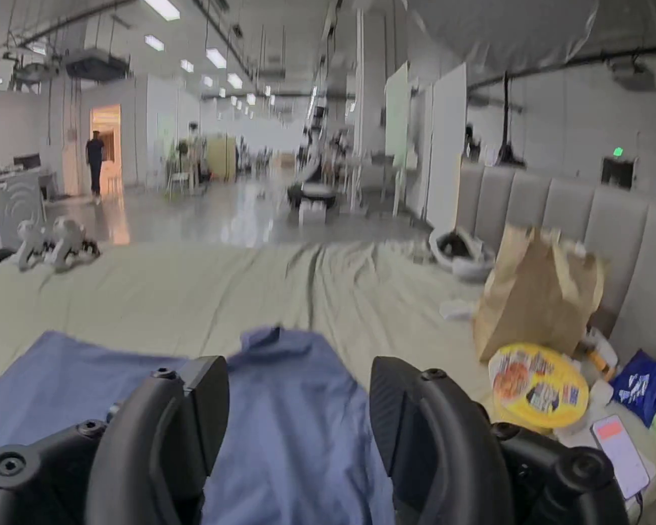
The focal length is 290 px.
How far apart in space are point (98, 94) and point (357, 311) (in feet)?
26.91

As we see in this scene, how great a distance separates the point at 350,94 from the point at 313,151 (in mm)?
3622

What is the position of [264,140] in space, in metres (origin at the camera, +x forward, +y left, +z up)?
(6.525, 1.546, 3.013)

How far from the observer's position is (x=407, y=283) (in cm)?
79.8

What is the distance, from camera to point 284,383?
17.01 inches

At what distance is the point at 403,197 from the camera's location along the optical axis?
176.58 inches

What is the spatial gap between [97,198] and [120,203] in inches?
47.22

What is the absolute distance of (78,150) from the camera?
4.97 m

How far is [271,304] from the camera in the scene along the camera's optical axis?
66.1 centimetres

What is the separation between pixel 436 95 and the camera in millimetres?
2880

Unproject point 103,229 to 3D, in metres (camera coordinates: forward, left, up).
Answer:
(3.085, 3.035, 0.407)

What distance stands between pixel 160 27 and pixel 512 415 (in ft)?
26.34

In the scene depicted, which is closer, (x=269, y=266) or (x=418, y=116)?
(x=269, y=266)

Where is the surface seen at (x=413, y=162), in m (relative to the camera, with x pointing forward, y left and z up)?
(3.581, -1.155, 1.302)

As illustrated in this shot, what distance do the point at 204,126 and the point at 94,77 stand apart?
10.502 ft

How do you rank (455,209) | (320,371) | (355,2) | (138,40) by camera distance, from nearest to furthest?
(320,371), (455,209), (355,2), (138,40)

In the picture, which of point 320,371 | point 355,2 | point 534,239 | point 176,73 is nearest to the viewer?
point 534,239

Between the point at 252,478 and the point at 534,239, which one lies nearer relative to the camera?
the point at 252,478

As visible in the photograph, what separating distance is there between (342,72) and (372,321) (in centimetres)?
723.2

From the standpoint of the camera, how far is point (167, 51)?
16.658 ft

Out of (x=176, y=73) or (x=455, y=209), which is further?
(x=176, y=73)

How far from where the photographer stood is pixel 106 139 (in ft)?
17.10

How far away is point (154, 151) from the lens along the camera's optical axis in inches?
223.19
